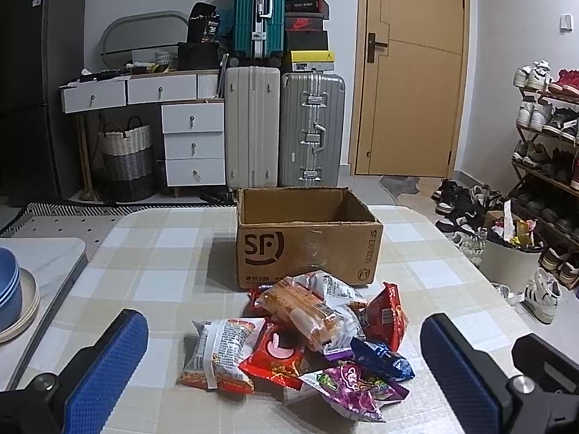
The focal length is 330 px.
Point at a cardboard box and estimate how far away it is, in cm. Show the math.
Pixel: (291, 232)
Edge pixels: (236, 238), (381, 237)
Apparent size = √((381 - 236)² + (238 - 237)²) = 145 px
Physical size ≈ 23.0 cm
Depth = focal length × physical size / apparent size = 330 × 23.0 / 145 = 52.3 cm
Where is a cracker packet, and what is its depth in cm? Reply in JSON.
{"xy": [226, 342], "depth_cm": 35.2}
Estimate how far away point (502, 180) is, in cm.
243.8
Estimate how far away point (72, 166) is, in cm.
206.7
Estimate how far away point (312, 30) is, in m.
1.997
